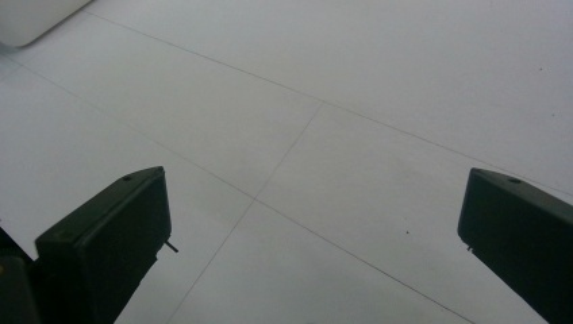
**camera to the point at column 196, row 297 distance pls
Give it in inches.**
6.7

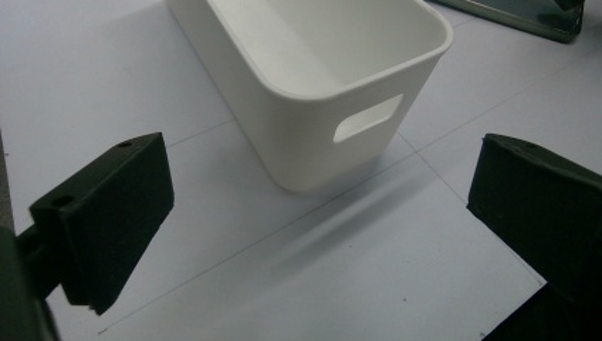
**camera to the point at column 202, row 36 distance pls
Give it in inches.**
8.0

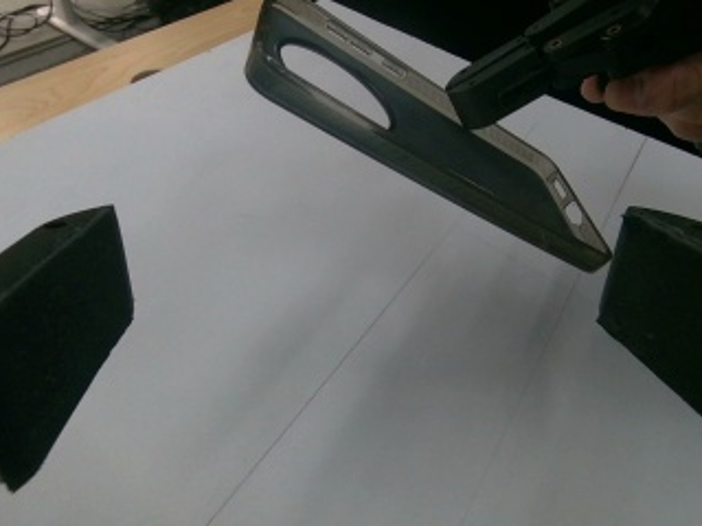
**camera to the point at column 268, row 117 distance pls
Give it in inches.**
15.9

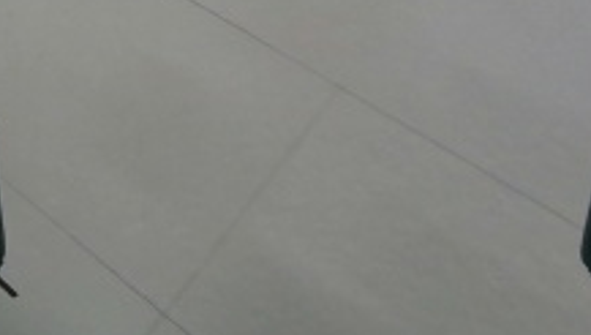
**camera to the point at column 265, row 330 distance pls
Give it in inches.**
6.9

